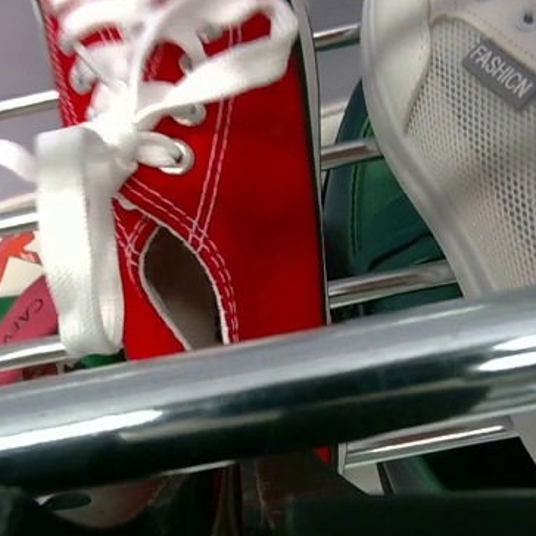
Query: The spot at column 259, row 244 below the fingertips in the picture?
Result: No.
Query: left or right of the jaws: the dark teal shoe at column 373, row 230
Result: I'd say right.
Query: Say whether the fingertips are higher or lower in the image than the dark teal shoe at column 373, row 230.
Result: In the image, the fingertips appear lower than the dark teal shoe at column 373, row 230.
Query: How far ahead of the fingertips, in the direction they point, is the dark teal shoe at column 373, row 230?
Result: Roughly 16.5 centimetres ahead of the tips.
